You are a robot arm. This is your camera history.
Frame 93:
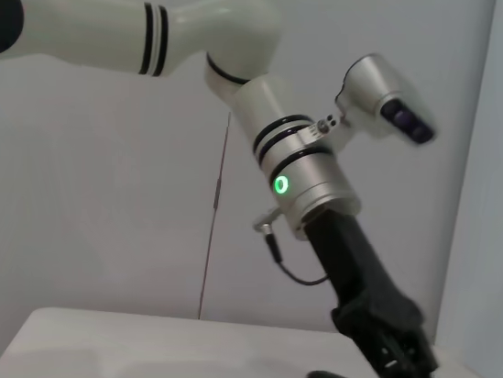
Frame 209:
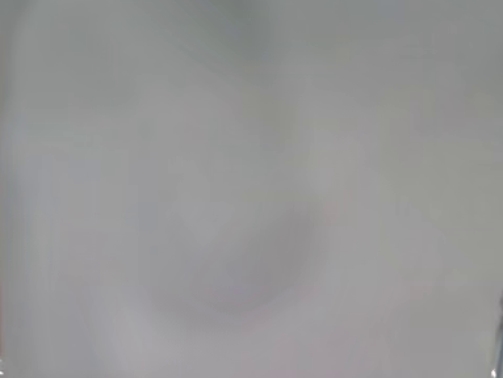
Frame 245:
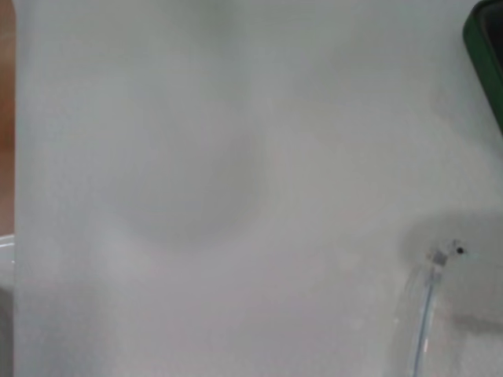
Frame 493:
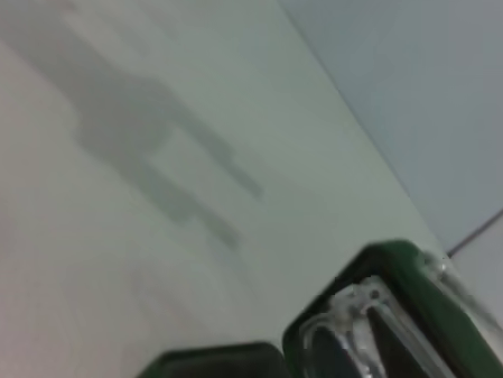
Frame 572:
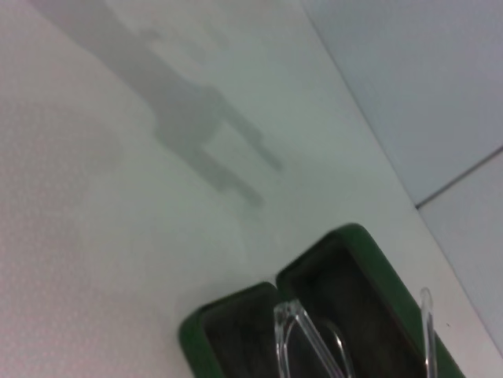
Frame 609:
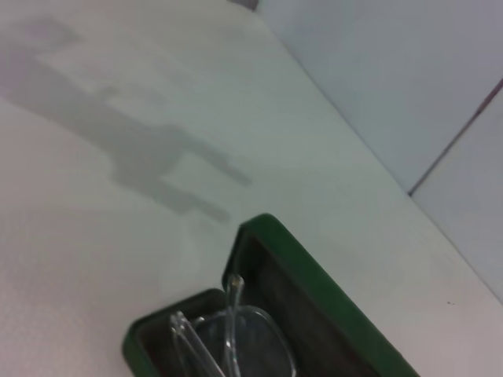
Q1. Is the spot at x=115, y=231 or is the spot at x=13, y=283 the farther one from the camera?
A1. The spot at x=115, y=231.

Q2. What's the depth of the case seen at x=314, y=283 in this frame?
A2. 8.8 in.

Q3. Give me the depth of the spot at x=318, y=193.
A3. 17.8 in.

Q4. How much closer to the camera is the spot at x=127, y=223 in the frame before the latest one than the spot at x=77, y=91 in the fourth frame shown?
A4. 2.9 in.

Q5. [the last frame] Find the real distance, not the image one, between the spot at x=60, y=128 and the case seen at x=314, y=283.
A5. 9.2 in.

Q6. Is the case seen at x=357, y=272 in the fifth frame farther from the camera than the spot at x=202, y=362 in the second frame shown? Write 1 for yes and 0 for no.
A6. 0

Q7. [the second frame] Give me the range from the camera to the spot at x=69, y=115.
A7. 12.8 in.

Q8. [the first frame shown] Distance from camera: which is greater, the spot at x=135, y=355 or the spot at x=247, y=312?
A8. The spot at x=247, y=312.

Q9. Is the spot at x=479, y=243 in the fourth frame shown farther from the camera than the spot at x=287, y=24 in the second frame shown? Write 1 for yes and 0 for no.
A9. 1

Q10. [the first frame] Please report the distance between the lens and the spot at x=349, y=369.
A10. 27.9 in.

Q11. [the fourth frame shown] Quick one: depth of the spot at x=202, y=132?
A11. 15.3 in.

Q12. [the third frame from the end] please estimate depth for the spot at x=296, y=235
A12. 15.1 in.

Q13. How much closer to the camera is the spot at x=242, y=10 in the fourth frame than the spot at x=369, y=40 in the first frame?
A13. 7.5 in.

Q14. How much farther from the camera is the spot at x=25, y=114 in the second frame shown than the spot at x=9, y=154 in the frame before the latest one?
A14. 3.8 in.

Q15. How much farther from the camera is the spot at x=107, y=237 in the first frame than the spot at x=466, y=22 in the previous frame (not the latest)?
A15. 10.2 in.

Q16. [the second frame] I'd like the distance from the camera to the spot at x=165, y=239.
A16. 11.6 in.

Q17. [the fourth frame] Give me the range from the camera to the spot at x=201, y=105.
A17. 16.4 in.

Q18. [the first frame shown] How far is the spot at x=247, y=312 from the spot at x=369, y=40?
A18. 17.2 in.

